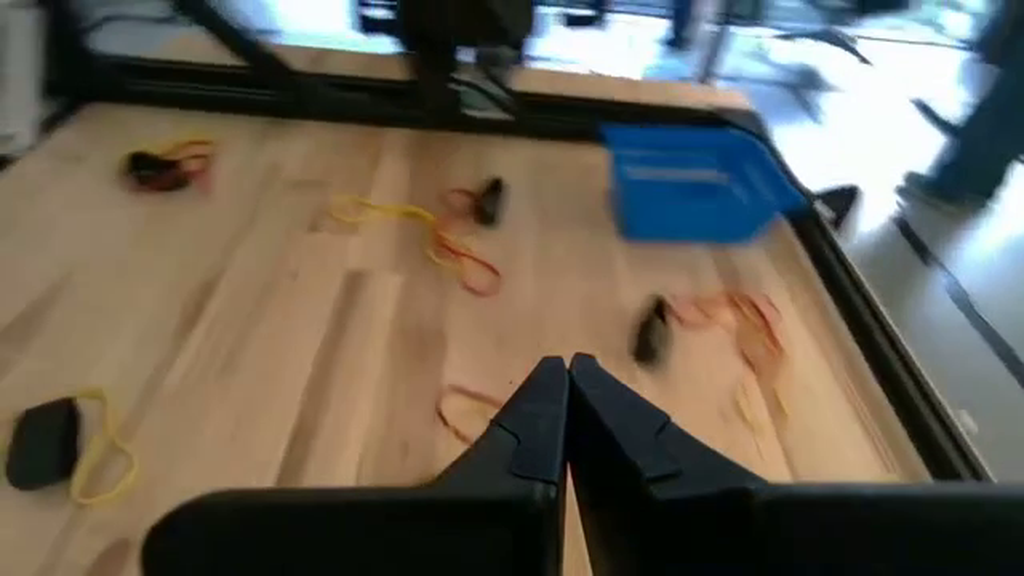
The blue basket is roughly 15.8 cm across.
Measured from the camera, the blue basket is 52.8 cm away.
